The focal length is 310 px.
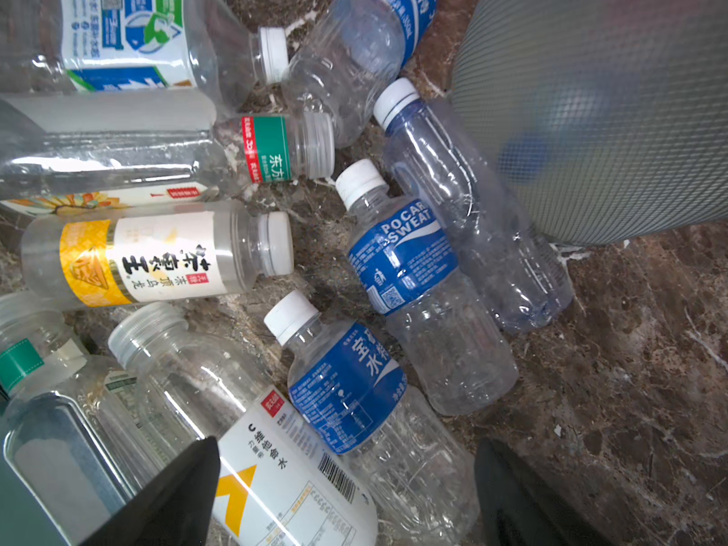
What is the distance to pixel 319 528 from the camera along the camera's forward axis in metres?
0.152

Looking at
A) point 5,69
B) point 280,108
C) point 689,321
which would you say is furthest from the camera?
point 689,321

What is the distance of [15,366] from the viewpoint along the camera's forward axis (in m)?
0.157

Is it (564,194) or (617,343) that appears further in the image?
(617,343)

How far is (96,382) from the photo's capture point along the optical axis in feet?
0.547

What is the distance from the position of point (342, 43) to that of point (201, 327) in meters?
0.208

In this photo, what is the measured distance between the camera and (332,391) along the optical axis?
0.539 feet

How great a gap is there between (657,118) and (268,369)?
0.814 feet

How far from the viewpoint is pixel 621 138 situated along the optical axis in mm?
155

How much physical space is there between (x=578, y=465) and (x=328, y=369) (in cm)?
22.0

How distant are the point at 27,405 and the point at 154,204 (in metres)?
0.123

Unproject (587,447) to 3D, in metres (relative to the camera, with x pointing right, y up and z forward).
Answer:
(0.173, -0.127, 0.247)

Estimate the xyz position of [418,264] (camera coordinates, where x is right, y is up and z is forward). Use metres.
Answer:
(0.031, 0.004, 0.181)

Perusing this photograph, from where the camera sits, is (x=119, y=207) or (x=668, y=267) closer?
(x=119, y=207)

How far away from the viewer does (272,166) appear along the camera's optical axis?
200 millimetres

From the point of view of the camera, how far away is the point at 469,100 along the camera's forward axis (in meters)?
0.239

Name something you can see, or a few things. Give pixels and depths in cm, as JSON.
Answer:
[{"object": "blue-labelled bottle", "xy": [337, 392], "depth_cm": 16.4}]

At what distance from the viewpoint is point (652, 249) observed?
276 millimetres
